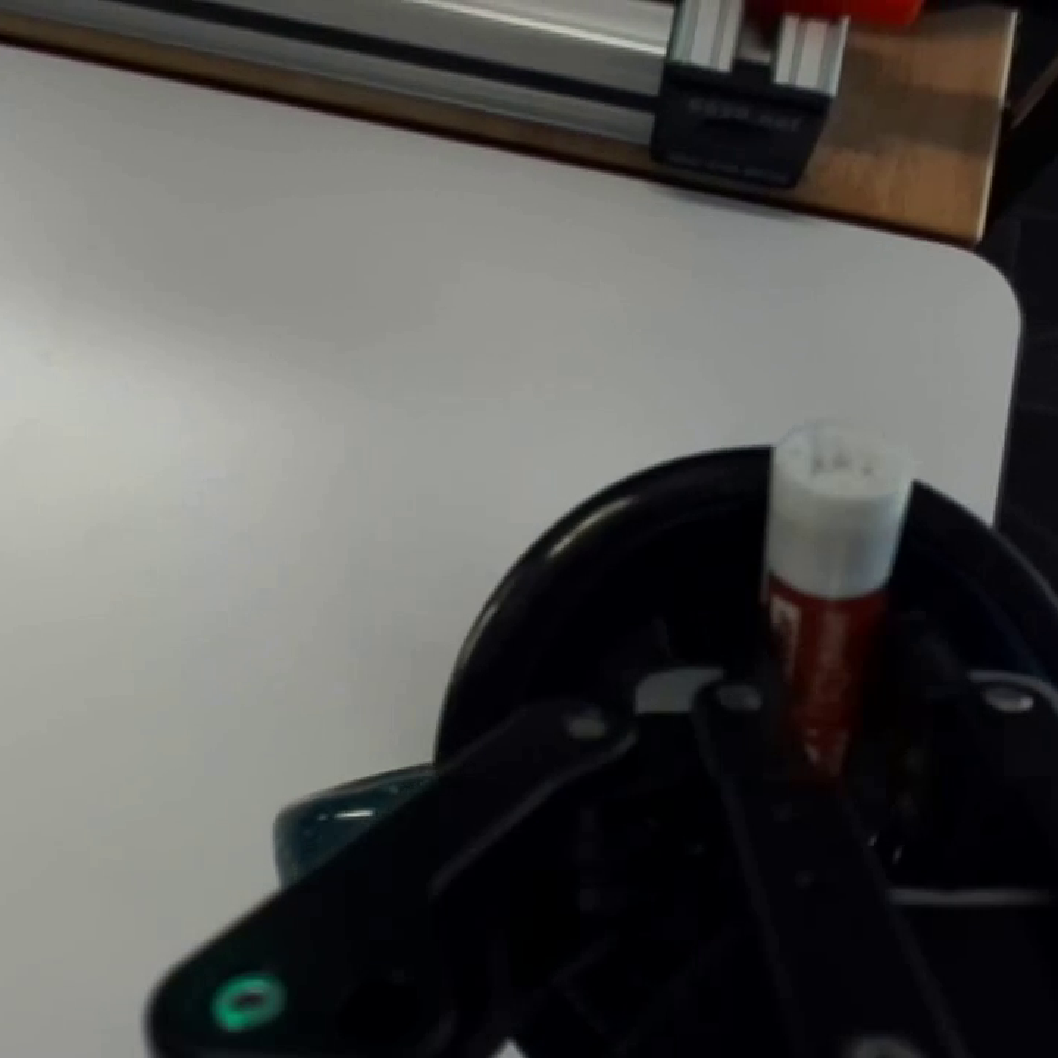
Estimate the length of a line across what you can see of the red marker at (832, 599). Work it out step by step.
True size ≈ 1.8 cm
Edge pixels: (765, 588), (885, 609)
Apparent size = √((885 - 765)² + (609 - 588)²) = 122 px
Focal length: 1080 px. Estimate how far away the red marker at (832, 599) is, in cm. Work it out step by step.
Depth = focal length · true size / apparent size = 1080 · 1.8 / 122 = 15.9 cm
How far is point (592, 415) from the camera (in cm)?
26.1
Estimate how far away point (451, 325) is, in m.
0.262
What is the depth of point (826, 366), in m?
0.265
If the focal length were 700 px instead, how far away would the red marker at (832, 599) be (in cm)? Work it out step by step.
Depth = focal length · true size / apparent size = 700 · 1.8 / 122 = 10.3 cm
